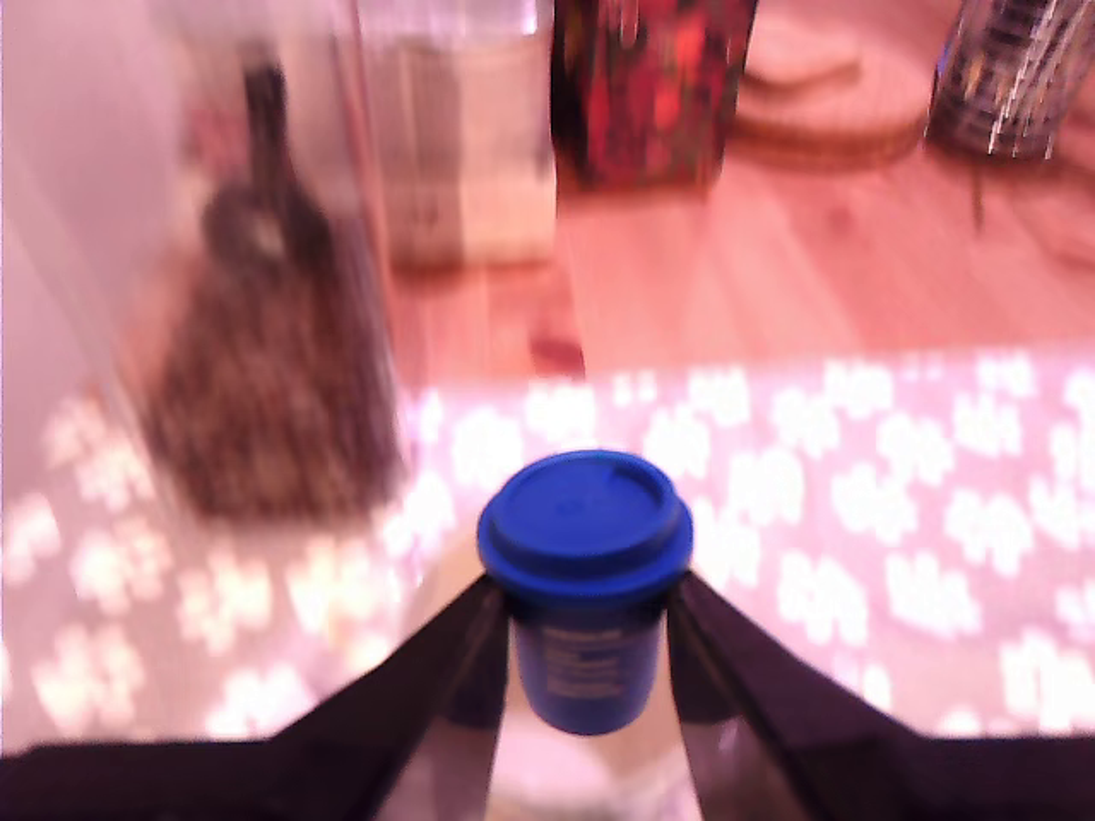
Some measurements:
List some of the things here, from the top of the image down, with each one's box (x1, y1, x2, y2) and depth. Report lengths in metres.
red black patterned container: [553, 0, 756, 185]; 0.453 m
clear plastic container: [358, 0, 556, 267]; 0.366 m
clear plastic container: [24, 0, 405, 529]; 0.220 m
round wooden board: [734, 43, 932, 166]; 0.520 m
black scoop: [202, 63, 334, 275]; 0.206 m
floral tablecloth: [3, 346, 1095, 753]; 0.307 m

